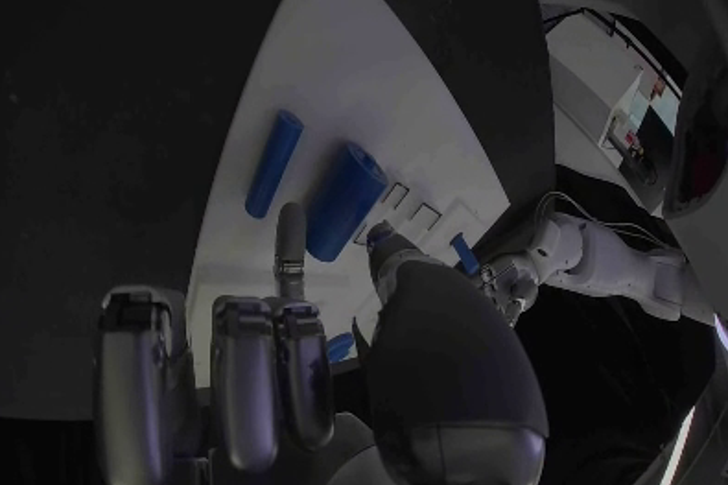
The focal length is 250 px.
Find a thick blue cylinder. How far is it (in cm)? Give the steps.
Pixel: (354, 181)
Opposite edges: (320, 190), (364, 220)
Apparent size = √((364 − 320)² + (220 − 190)²) = 53 px
Actual size ≈ 2.9 cm
Distance = focal length × actual size ÷ apparent size = 250 × 2.9 ÷ 53 = 13.7 cm
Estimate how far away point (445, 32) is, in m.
0.106
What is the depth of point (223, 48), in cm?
7.8
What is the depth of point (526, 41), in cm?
12.6
